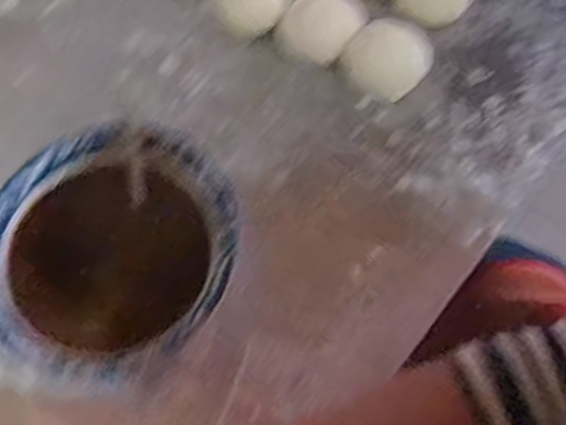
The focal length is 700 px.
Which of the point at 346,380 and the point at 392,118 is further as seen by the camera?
the point at 392,118

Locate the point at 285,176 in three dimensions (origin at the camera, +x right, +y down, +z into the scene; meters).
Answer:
(0.002, -0.028, 0.539)

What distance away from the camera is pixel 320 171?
1.752 feet

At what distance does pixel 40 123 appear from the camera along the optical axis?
57.1 cm

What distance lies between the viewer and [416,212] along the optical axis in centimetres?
51.6

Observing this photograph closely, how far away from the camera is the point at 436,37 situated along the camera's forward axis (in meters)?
0.565

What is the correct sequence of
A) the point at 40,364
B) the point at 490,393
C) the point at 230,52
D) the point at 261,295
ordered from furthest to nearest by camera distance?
the point at 230,52, the point at 261,295, the point at 40,364, the point at 490,393

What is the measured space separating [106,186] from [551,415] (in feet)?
1.029

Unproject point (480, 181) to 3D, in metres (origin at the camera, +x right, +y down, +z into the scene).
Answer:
(0.149, -0.024, 0.533)

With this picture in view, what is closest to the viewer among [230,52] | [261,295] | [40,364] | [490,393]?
[490,393]

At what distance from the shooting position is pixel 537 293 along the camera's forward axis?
0.673 meters

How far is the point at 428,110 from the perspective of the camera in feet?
1.779

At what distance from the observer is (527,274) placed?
0.683 m

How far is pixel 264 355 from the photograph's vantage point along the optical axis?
48.4cm

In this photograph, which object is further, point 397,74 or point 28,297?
point 397,74

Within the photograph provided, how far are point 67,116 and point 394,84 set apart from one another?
270 mm

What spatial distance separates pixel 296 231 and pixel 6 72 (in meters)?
0.290

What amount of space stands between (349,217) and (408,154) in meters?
0.068

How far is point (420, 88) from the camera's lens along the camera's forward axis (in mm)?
546

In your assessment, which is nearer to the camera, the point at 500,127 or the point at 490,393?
the point at 490,393

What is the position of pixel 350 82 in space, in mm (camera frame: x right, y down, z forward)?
(54, -105, 558)

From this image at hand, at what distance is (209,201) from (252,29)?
20.4 centimetres

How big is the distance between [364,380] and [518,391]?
158 mm
